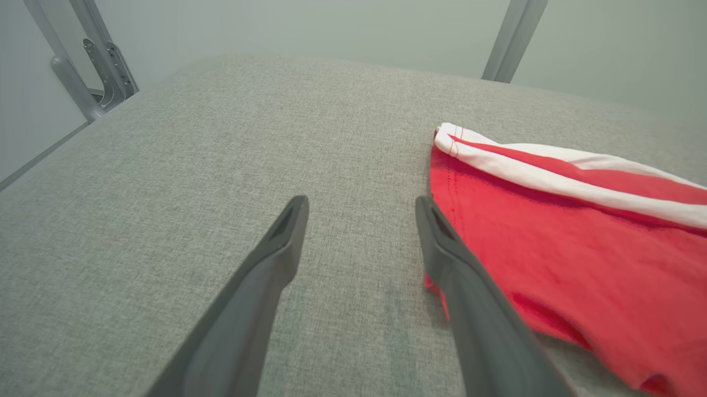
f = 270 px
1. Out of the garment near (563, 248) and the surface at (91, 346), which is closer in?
the surface at (91, 346)
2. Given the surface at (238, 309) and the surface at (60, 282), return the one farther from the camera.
the surface at (60, 282)
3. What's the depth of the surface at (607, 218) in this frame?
16.7 centimetres
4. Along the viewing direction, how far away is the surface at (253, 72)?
32.2 centimetres
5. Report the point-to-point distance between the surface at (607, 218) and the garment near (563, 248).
4.7 centimetres
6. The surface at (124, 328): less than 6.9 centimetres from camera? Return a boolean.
false
